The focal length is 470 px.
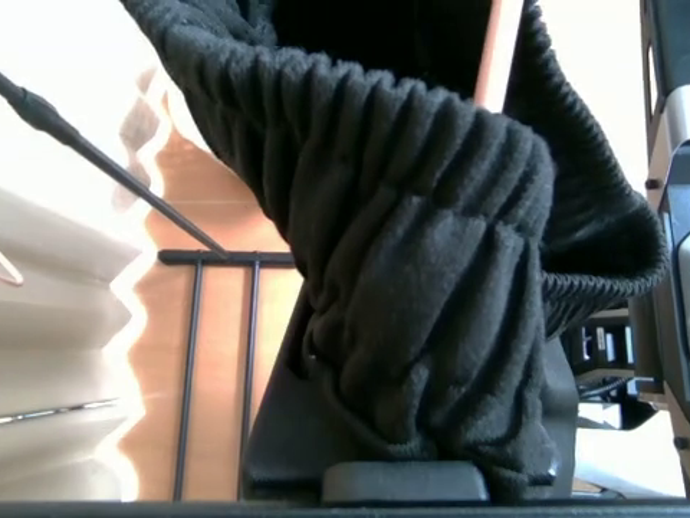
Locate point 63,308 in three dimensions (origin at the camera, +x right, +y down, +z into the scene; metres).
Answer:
(-0.564, 0.099, 0.921)

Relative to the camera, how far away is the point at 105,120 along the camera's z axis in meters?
1.075

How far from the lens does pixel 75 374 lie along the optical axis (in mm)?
971

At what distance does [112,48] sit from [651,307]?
1.182 meters

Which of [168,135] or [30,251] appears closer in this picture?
[30,251]

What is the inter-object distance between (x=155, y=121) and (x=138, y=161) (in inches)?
5.30

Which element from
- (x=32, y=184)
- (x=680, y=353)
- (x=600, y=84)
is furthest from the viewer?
(x=600, y=84)

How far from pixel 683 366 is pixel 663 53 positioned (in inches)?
10.62

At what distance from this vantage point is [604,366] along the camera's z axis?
37.32 inches

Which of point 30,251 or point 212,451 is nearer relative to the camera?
point 30,251

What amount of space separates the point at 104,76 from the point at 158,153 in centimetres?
34.0

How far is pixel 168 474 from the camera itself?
1.193 meters

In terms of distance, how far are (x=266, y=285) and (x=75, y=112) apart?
602 millimetres

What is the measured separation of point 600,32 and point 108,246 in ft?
4.654

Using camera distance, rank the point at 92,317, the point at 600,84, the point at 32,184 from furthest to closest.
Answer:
the point at 600,84
the point at 92,317
the point at 32,184

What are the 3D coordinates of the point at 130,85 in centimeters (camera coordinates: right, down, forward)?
(-55.1, -44.4, 118.2)

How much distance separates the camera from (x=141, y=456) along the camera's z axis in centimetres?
120.2

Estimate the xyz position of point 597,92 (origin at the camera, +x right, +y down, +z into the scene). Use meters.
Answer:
(0.679, -0.448, 1.267)

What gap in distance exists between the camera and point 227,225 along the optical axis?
4.335 feet

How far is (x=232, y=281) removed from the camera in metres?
1.286

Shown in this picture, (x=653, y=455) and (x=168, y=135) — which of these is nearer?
(x=653, y=455)

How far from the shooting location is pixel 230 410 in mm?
1219

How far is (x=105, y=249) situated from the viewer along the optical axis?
1.055 m
